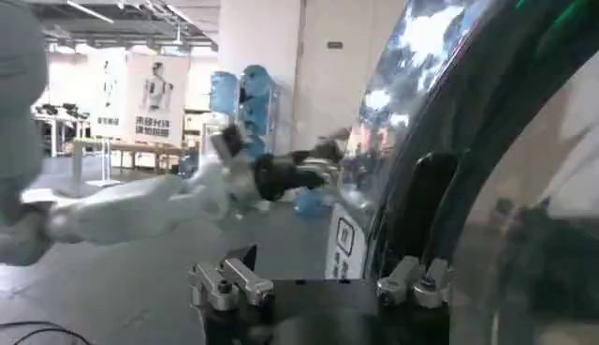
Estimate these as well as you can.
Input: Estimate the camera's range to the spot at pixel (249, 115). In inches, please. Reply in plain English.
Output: The estimated depth of the spot at pixel (249, 115) from the camera is 93 inches.
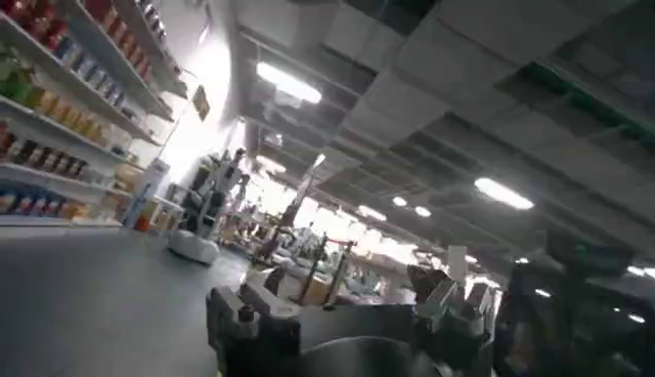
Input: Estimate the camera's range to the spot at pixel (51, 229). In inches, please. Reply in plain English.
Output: The estimated depth of the spot at pixel (51, 229) from the camera is 96 inches.
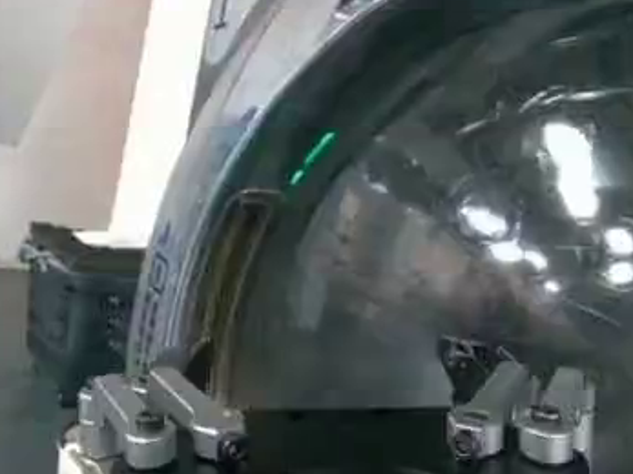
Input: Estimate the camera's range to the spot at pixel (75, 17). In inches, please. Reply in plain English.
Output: The estimated depth of the spot at pixel (75, 17) from the camera is 62 inches.
